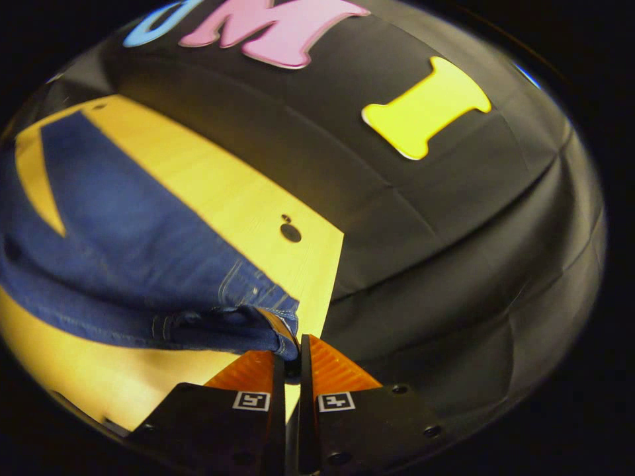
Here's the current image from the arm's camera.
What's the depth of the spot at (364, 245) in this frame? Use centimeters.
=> 63.9 centimeters
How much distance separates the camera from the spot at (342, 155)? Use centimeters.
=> 42.3 centimeters
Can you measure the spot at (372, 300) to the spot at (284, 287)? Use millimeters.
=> 468 millimeters
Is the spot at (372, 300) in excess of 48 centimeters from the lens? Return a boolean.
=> true
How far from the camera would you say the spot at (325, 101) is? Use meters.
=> 0.329 meters
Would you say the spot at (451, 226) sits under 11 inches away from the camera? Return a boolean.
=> false
